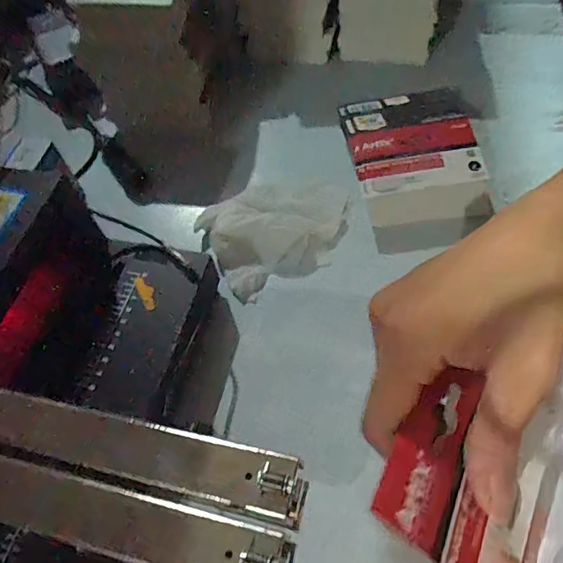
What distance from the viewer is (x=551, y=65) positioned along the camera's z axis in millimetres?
543

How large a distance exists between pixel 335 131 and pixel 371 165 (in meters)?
0.106

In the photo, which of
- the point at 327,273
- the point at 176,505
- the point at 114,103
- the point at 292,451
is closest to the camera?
the point at 176,505

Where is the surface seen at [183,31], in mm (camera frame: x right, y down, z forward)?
(-95, -241, 445)

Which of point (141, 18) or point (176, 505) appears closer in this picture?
point (176, 505)

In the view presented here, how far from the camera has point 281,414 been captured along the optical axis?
330 millimetres

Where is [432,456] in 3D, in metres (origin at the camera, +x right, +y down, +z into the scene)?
(0.056, 0.065, 0.172)

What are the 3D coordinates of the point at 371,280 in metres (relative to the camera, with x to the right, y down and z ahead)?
(0.075, -0.001, 0.385)

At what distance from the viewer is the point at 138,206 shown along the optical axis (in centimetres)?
44.7

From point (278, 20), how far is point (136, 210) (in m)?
0.270

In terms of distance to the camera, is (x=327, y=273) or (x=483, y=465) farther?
(x=327, y=273)

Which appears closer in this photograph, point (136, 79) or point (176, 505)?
point (176, 505)

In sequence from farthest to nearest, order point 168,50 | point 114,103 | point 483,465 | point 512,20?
point 512,20
point 114,103
point 168,50
point 483,465

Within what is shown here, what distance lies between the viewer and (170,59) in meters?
0.452

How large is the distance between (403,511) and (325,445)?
6.23 inches

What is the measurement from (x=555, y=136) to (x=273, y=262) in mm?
310

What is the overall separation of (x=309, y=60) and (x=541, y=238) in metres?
0.450

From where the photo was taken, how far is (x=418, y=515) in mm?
159

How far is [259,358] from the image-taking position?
1.161 ft

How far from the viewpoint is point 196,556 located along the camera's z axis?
18.9 centimetres

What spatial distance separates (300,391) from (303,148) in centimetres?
26.8

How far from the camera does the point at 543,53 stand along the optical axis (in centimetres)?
54.3

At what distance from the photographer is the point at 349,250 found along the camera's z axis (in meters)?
0.398
